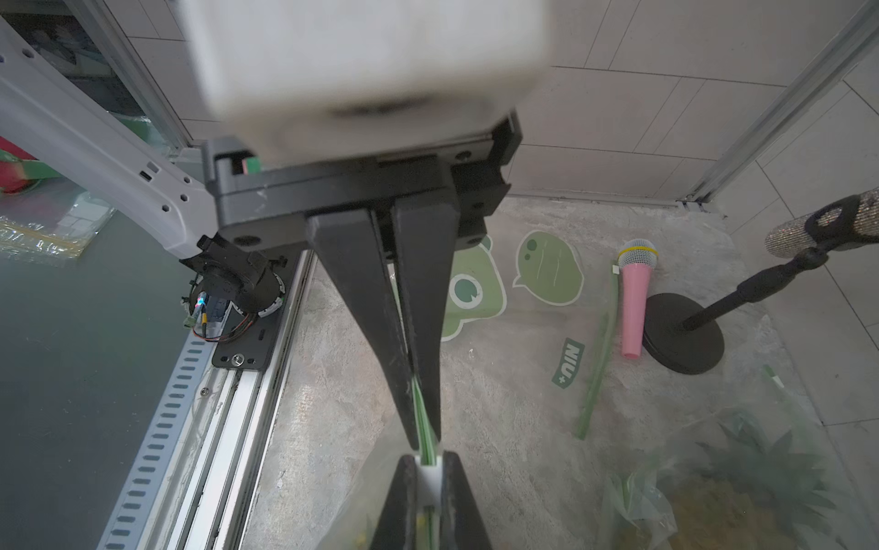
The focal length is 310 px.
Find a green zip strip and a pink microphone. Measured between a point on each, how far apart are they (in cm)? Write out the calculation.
Green zip strip: at (609, 319), depth ≈ 46.1 cm
Pink microphone: at (636, 260), depth ≈ 46.7 cm
Difference across the image ≈ 9.5 cm
Depth difference = 46.7 - 46.1 = 0.6 cm
Distance = sqrt(difference across the image^2 + depth difference^2) = sqrt(9.5^2 + 0.6^2) = 9.5 cm
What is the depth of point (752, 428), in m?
0.332
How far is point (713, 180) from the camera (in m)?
0.585
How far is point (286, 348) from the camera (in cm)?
43.5
